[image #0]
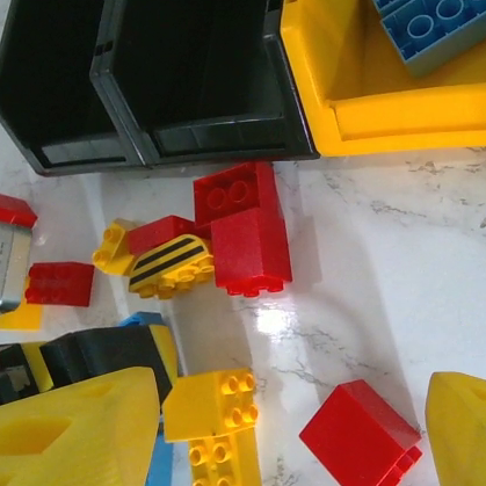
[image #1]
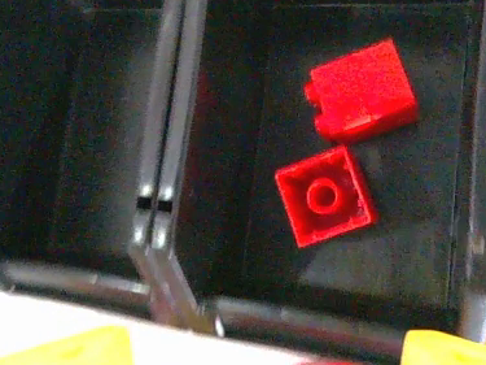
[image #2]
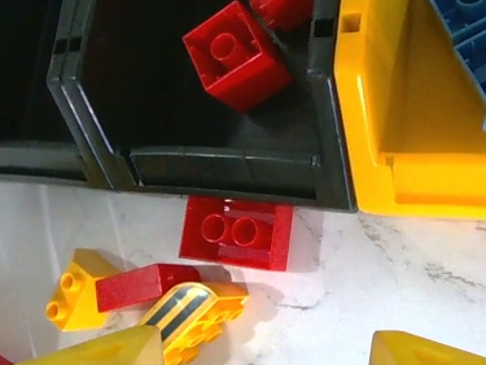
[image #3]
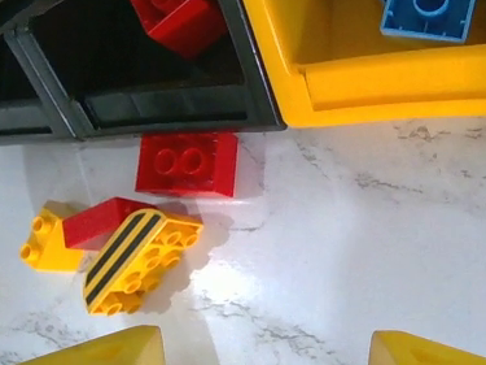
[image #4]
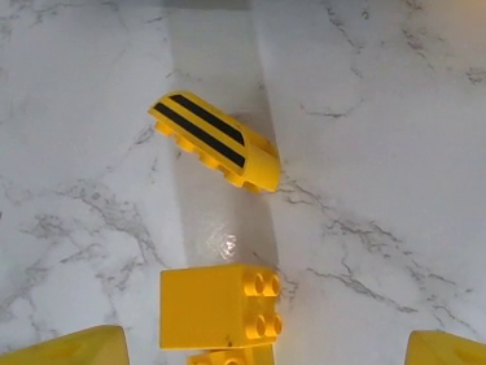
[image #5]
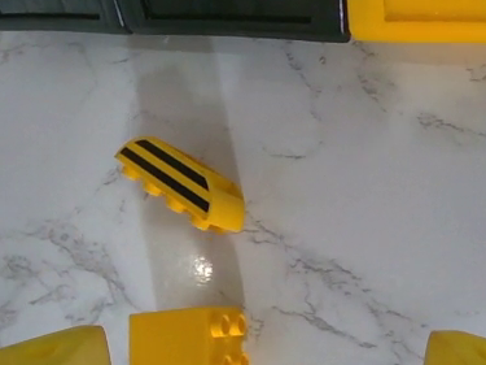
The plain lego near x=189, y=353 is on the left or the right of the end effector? left
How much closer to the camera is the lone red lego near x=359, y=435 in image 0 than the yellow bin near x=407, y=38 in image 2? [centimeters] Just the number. 3.3
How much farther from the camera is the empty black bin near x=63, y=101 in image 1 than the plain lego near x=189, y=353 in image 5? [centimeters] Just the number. 9.6
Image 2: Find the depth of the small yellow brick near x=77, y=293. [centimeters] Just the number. 25.4
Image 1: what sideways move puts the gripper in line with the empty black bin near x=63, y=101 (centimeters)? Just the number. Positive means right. -12.1
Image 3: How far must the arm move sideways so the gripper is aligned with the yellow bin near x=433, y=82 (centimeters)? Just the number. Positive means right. +6.2
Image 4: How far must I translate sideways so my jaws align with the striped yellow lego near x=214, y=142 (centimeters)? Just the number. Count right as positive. -2.3
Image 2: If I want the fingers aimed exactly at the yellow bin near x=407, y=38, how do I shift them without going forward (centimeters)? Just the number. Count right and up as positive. +6.2, +2.6
